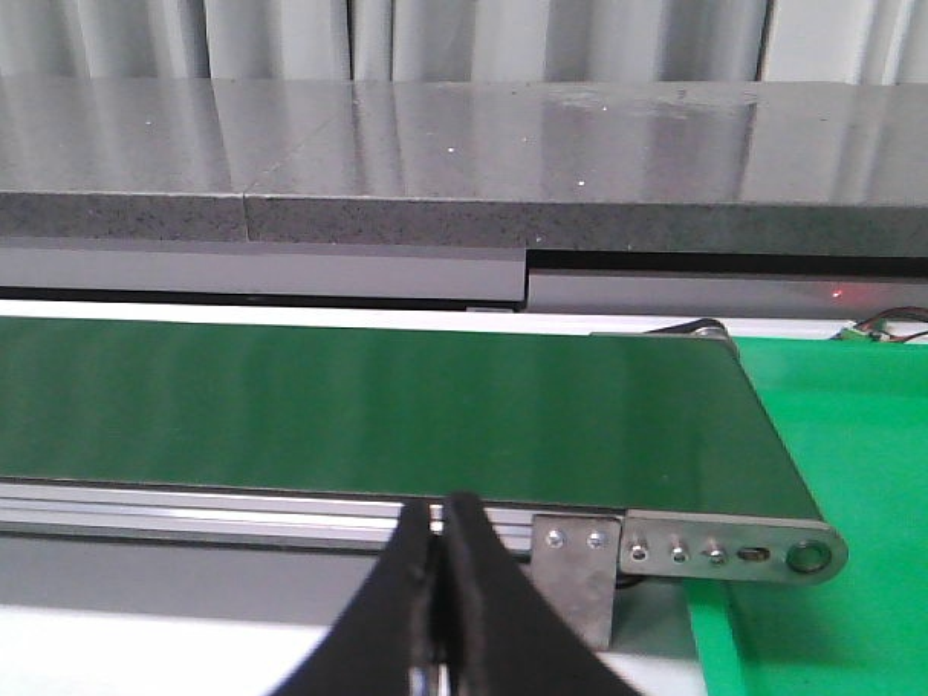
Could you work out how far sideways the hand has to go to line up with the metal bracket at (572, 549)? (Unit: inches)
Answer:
right by 2.0 in
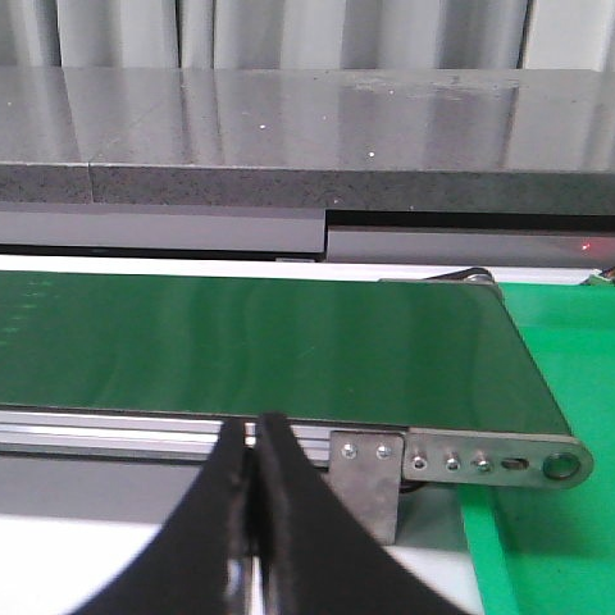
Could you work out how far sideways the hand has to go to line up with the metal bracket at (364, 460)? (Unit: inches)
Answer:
right by 2.0 in
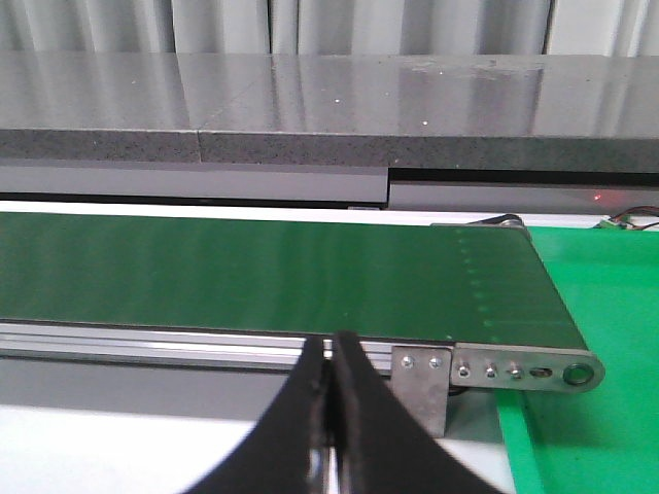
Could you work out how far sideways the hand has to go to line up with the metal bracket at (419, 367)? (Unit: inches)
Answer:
right by 2.0 in
